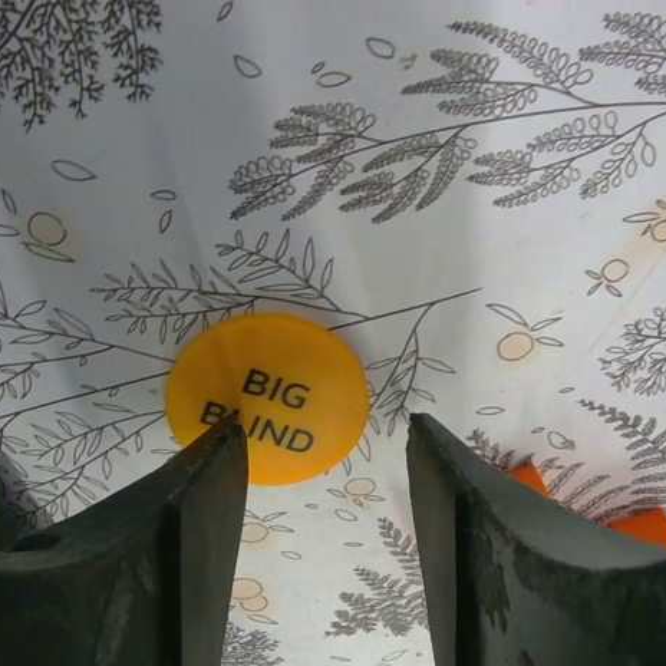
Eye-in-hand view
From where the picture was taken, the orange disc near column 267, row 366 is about 5.7 inches away.
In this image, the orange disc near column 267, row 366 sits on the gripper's left.
